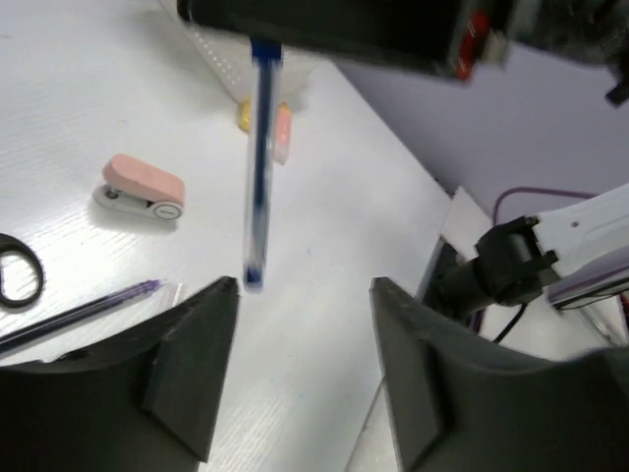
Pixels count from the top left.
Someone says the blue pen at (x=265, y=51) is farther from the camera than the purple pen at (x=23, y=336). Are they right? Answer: no
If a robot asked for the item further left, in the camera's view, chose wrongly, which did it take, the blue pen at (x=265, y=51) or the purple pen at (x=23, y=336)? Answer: the blue pen
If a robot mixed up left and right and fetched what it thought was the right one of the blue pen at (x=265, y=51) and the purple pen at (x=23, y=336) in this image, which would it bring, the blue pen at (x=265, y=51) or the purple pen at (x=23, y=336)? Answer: the purple pen
